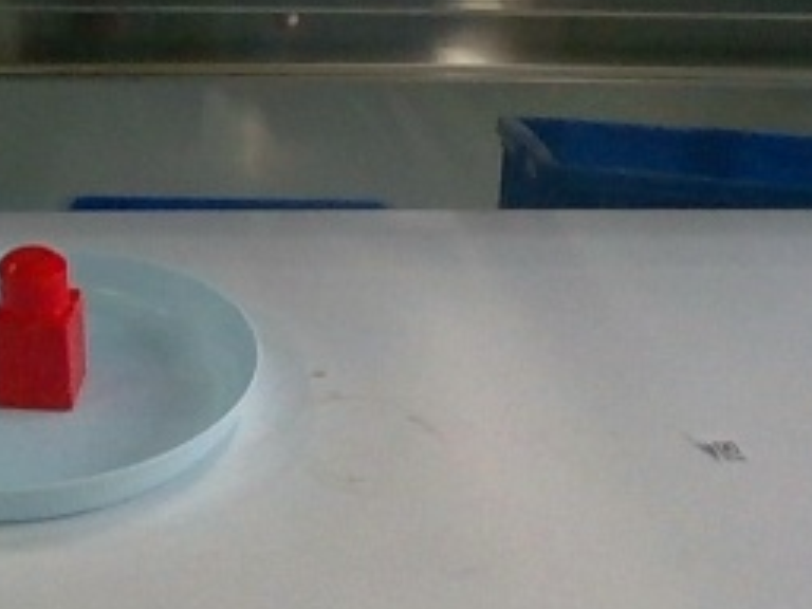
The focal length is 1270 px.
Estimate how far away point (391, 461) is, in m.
0.461
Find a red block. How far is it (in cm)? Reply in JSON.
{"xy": [39, 328], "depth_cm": 45.7}
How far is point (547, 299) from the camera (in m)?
0.581
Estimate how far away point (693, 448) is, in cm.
47.3
